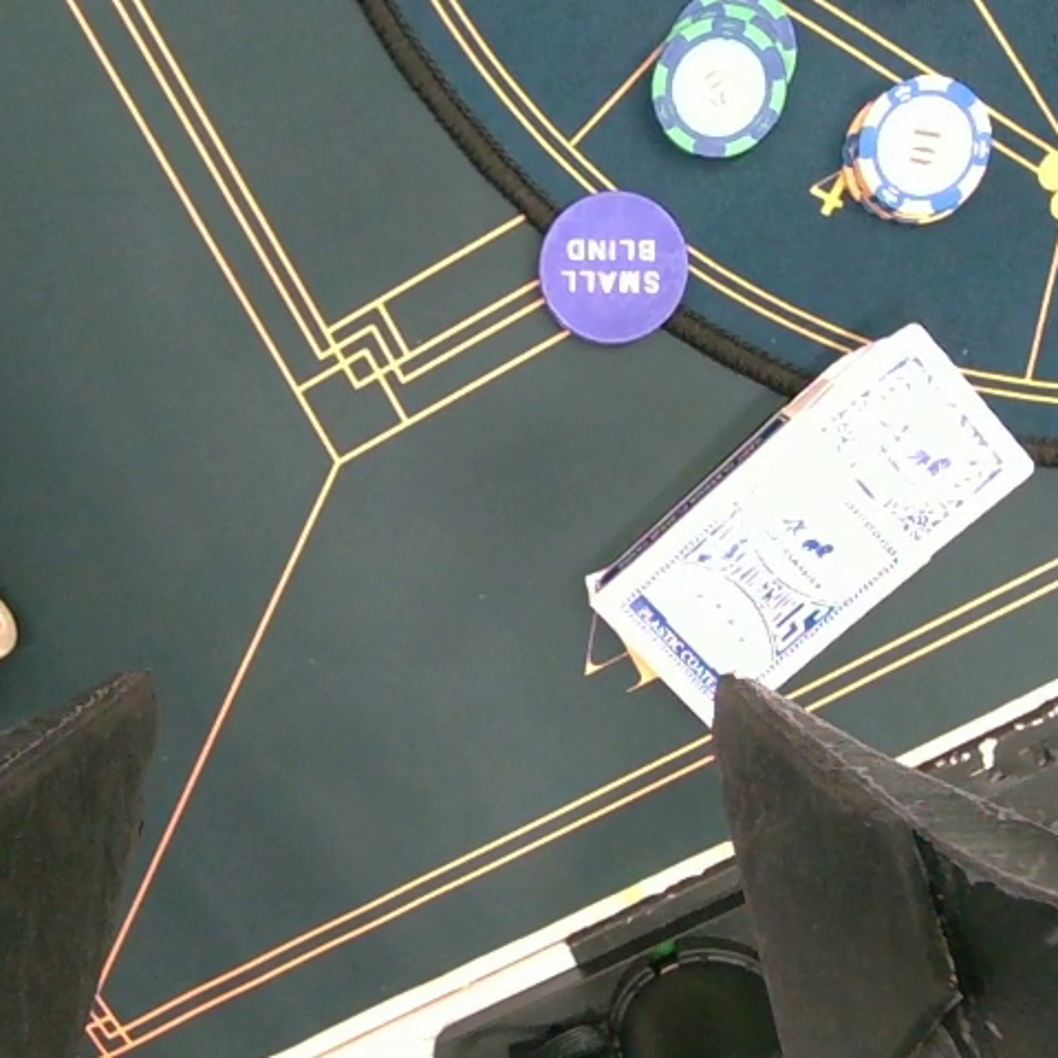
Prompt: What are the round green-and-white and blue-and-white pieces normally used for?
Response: They are normally used for placing bets in games such as poker.

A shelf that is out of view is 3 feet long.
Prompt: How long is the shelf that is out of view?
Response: The shelf is 3 feet long.

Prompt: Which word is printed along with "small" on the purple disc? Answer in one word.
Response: Blind

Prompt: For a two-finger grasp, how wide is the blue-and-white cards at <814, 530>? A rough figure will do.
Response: ~68 millimetres

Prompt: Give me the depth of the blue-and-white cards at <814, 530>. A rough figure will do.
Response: ~303 millimetres

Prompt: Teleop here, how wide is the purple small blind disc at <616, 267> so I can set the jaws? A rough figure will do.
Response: ~48 millimetres

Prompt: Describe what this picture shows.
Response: A dark gripper is above a green and blue gaming mat with yellow lines, on which sit some poker chips, a round purple marker and a white and blue card box.

